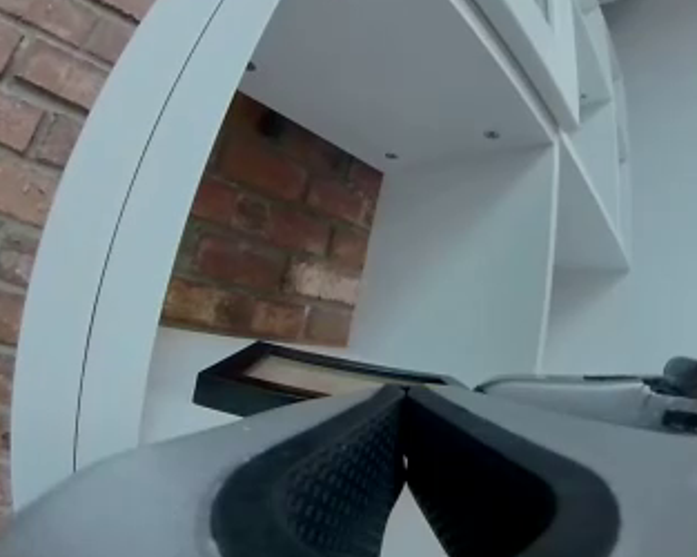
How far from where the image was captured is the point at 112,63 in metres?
0.281

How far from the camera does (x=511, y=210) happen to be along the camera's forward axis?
10.90 inches

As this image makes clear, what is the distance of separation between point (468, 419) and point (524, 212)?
0.240 meters

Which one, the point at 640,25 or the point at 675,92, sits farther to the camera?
the point at 640,25

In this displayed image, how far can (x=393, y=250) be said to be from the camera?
38.2 centimetres

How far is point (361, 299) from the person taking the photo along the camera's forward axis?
405 mm

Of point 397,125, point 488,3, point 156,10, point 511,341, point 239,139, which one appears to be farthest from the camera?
point 239,139

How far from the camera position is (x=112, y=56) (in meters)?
0.279

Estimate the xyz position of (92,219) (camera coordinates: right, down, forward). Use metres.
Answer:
(-0.060, -0.012, 0.070)

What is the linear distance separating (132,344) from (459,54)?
0.230 m

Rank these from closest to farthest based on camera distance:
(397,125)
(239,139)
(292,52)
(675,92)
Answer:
(292,52)
(397,125)
(239,139)
(675,92)

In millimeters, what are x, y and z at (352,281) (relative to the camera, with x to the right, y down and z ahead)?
(6, 5, 515)

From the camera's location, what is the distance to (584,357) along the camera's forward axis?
76.1 cm

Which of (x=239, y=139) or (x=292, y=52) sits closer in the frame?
(x=292, y=52)

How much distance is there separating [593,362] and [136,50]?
1.003 metres

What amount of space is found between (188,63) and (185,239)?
0.316 metres

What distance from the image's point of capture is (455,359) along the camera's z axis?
0.975 ft

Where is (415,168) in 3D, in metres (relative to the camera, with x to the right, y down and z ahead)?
(0.078, -0.131, 0.378)

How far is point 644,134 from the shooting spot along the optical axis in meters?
0.824

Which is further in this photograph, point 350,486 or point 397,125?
point 397,125

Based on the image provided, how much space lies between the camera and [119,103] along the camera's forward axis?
69mm

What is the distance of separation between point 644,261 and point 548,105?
0.791 m

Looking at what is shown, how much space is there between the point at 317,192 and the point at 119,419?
1.350ft
